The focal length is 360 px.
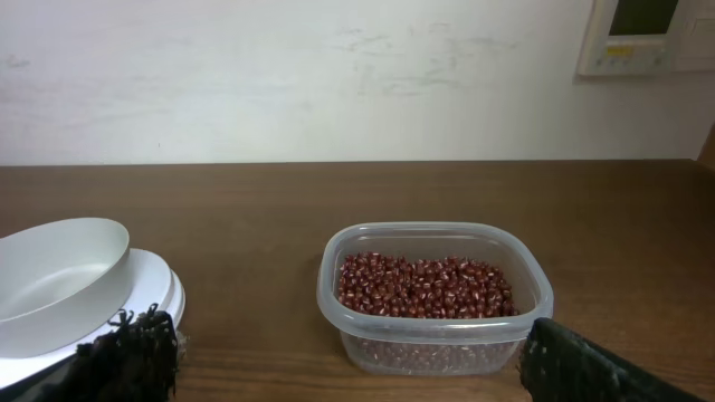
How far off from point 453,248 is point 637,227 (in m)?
0.28

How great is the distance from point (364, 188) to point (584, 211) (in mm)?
295

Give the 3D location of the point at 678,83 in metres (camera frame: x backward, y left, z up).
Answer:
(-0.550, -0.496, 0.180)

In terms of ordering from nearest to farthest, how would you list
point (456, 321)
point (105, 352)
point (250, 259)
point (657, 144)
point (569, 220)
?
point (105, 352) < point (456, 321) < point (250, 259) < point (569, 220) < point (657, 144)

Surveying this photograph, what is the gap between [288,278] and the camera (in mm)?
369

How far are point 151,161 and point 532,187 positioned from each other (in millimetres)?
635

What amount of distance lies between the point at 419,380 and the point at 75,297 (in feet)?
0.80

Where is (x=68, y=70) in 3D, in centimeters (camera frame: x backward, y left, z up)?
(-56.9, 45.3, 20.6)

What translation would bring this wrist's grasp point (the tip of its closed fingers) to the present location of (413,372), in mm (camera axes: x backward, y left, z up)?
(-169, -44, -91)

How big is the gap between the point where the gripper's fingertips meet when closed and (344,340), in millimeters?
174

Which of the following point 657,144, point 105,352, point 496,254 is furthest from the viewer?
point 657,144

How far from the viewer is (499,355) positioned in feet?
0.81

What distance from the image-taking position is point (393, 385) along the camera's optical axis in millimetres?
265

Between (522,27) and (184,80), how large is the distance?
51.6cm

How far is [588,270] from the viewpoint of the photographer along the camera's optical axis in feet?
1.21

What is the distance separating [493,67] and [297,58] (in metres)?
0.30

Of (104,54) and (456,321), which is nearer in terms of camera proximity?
(456,321)

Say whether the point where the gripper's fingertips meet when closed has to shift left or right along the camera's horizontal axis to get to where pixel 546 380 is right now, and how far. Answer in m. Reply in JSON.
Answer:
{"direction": "right", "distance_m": 0.046}

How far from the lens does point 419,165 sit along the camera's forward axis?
23.85 inches

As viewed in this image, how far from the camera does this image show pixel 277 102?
1.914 ft

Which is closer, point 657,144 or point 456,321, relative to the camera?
point 456,321

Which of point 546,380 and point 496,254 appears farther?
point 496,254

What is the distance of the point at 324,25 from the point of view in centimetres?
52.5

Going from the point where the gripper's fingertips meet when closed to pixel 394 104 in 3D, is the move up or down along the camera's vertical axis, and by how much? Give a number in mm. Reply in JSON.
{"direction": "up", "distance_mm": 188}

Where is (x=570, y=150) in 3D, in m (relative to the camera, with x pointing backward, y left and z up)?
(-0.607, -0.364, 0.085)

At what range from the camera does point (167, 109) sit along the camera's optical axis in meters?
0.59

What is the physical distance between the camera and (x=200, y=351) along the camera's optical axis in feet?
0.97
